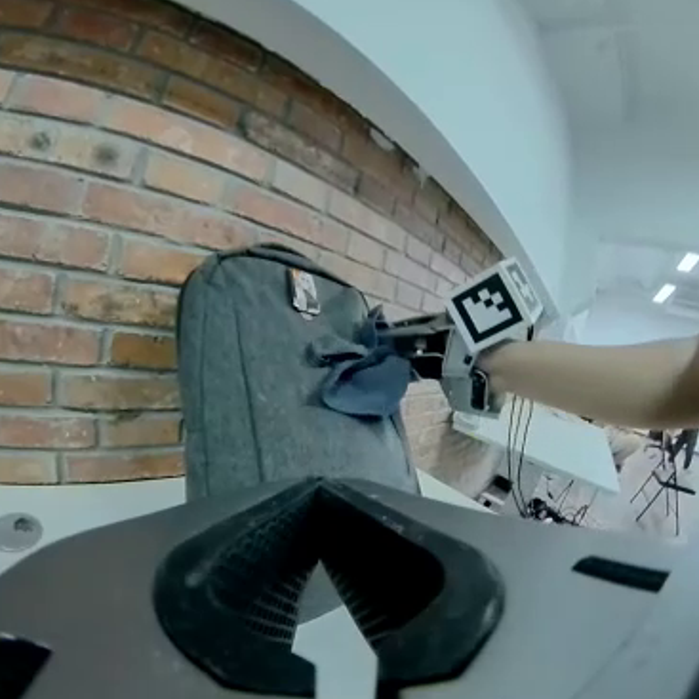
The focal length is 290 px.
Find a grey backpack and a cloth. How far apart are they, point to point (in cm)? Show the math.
Grey backpack: pixel (258, 423), depth ≈ 23.2 cm
Cloth: pixel (368, 379), depth ≈ 32.3 cm
Difference in the image plane ≈ 11.2 cm
Depth difference = 32.3 - 23.2 = 9.1 cm
Distance = √(difference in the image plane² + depth difference²) = √(11.2² + 9.1²) = 14.4 cm
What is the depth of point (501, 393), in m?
0.289
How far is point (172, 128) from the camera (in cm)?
30.4
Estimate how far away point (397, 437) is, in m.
0.304
